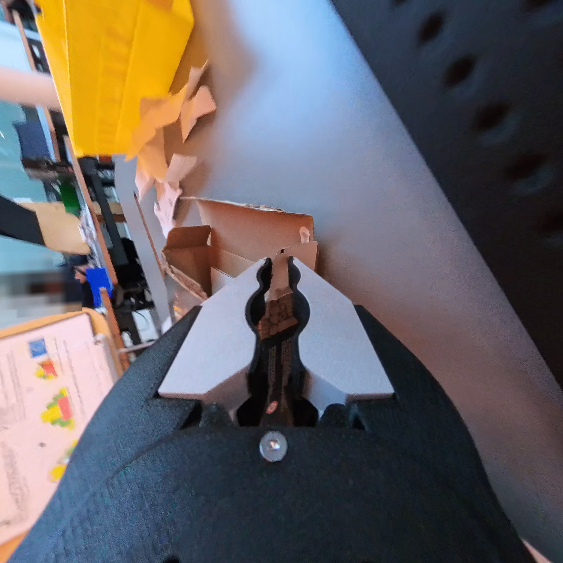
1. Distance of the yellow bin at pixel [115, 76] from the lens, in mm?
263
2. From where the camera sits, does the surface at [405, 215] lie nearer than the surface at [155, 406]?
No
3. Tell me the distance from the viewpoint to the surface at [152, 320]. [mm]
2013
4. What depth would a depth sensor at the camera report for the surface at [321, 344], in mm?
78
